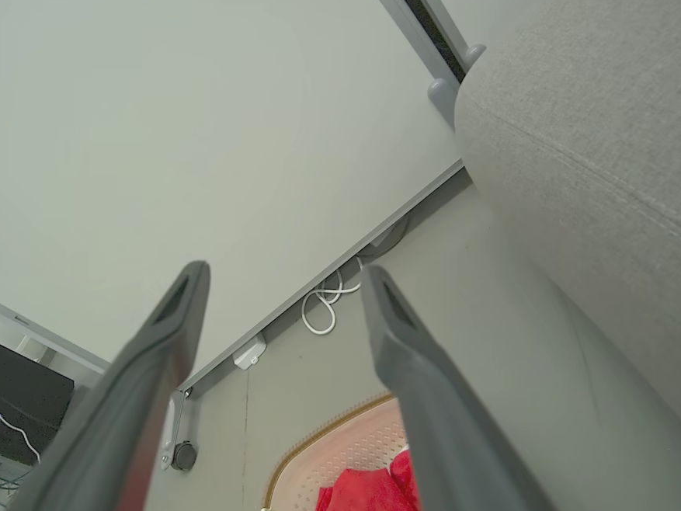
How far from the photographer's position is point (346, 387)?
0.733 m

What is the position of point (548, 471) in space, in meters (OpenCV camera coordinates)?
(0.243, 0.254, 0.468)

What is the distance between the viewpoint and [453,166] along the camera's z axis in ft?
2.648

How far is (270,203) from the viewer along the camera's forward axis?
29.75 inches

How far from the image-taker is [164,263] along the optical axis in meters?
0.772

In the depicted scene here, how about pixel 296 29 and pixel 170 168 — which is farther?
pixel 170 168

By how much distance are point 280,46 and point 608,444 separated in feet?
2.301

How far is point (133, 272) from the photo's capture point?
76.8 cm

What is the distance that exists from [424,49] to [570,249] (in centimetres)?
50.7

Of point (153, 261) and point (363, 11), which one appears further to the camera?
point (153, 261)

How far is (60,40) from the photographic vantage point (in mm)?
525

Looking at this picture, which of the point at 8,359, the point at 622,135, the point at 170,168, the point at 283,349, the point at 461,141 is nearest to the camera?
the point at 622,135

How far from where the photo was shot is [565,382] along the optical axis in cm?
51.8

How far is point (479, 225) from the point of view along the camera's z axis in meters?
0.775

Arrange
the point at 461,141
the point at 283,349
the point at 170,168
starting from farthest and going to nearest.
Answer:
the point at 283,349
the point at 170,168
the point at 461,141

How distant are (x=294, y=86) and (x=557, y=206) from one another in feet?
1.625

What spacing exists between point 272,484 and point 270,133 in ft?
1.850

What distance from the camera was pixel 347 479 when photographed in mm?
500

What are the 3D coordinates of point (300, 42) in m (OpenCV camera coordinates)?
(-0.067, -0.351, 0.614)

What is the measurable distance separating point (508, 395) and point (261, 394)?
0.546m

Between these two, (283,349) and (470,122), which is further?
(283,349)

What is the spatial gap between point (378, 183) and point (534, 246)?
1.391 feet

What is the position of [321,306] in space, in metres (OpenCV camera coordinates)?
(-0.050, 0.125, 0.935)
